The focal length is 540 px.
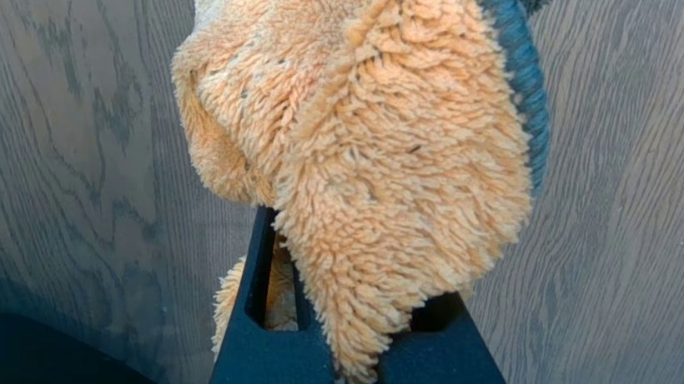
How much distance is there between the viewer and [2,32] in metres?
0.375

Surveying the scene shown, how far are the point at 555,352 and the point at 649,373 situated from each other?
10.1 centimetres

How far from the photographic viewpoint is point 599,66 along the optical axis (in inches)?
16.65

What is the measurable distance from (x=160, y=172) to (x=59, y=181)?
0.288ft

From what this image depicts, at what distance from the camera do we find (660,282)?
1.709 ft

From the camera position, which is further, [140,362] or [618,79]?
[140,362]

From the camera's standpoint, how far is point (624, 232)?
0.494 meters

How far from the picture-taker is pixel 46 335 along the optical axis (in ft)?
1.504

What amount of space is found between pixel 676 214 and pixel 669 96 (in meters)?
0.111

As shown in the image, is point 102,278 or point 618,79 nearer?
point 618,79

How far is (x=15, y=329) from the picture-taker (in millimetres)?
436

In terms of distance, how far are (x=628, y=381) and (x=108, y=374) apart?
0.512 m

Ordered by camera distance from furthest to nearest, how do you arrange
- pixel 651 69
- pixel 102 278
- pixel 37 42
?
pixel 102 278, pixel 651 69, pixel 37 42

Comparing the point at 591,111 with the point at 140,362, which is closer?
the point at 591,111

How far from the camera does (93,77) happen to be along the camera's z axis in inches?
15.59

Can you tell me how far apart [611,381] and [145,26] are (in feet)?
1.818

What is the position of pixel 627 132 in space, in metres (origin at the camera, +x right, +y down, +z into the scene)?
(0.226, -0.048, 0.450)

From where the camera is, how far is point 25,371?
400mm

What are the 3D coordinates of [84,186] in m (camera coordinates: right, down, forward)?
(-0.219, -0.005, 0.436)

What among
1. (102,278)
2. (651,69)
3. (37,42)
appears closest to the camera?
(37,42)

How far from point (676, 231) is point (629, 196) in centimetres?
6.0

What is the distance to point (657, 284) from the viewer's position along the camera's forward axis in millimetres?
522

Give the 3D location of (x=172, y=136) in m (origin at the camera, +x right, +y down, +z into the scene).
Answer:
(-0.138, -0.046, 0.422)
